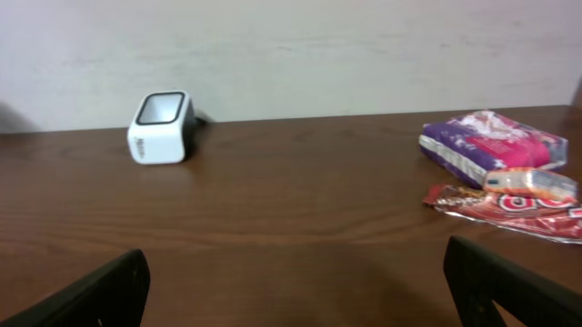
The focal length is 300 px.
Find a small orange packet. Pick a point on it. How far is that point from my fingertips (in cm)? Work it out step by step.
Where the fingertips would meet: pixel (287, 270), depth ≈ 9.5 cm
Small orange packet: pixel (533, 182), depth ≈ 31.5 cm
Ahead = object depth - fingertip depth = 31.5 - 9.5 = 22.0 cm
Right of the fingertips ≈ 26.5 cm
Down from the fingertips ≈ -1.3 cm
Straight-line distance = √(ahead² + right² + down²) = √(22.0² + 26.5² + (-1.3)²) = 34.5 cm
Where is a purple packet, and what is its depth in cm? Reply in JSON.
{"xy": [492, 144], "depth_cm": 36.6}
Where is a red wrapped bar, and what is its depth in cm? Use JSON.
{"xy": [509, 204], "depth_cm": 32.0}
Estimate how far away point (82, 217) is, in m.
0.385
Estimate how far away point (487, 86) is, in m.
0.571
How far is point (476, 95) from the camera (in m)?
0.581
